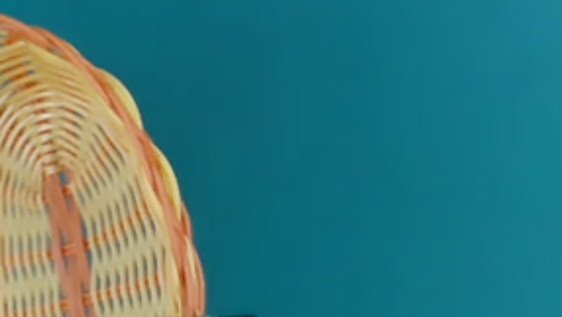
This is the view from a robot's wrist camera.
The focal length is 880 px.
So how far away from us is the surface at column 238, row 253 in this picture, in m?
Maybe 0.466 m.
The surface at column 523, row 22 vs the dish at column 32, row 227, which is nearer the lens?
The dish at column 32, row 227, by the look of it.
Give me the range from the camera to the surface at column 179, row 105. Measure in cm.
Roughly 45.5 cm from the viewpoint.
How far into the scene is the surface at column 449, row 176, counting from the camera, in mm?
Roughly 482 mm.
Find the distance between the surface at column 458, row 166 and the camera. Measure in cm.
I'd say 48.3 cm.
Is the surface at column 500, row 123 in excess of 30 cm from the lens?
yes
